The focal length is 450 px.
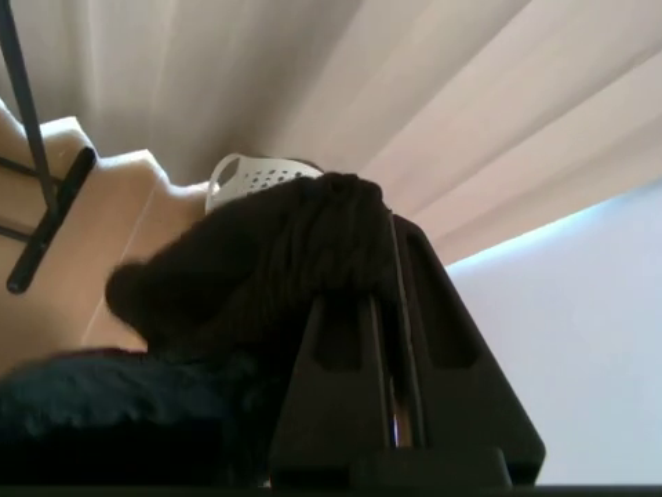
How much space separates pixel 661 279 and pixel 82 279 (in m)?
1.257

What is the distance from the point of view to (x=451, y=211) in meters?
1.087

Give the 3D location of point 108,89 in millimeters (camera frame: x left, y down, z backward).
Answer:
(470, -336, -959)

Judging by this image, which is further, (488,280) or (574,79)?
(488,280)

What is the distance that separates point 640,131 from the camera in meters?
0.745

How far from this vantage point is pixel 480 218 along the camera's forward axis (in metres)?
1.091

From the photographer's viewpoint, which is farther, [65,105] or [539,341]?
[65,105]

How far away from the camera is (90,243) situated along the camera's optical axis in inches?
46.34

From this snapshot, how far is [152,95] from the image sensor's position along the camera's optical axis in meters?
1.059

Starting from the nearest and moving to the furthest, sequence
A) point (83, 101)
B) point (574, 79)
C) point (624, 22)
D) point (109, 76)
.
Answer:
point (624, 22), point (574, 79), point (109, 76), point (83, 101)

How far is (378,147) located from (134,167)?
739 mm

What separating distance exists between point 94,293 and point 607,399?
1.150 meters

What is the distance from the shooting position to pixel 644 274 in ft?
2.602

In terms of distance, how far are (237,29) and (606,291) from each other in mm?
817

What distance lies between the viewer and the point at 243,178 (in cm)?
108.0

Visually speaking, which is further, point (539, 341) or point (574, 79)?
point (539, 341)

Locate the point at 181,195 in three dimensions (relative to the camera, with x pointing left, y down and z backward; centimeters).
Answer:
(43.6, -15.5, -132.6)

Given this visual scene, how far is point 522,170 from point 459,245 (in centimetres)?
35.6

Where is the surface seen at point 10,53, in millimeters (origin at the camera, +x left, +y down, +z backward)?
(427, -260, -607)

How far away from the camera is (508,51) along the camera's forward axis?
0.657 m

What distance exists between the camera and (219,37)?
2.529 feet

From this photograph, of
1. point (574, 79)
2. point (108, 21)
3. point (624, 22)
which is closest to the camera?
point (624, 22)

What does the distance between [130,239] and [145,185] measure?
168 mm
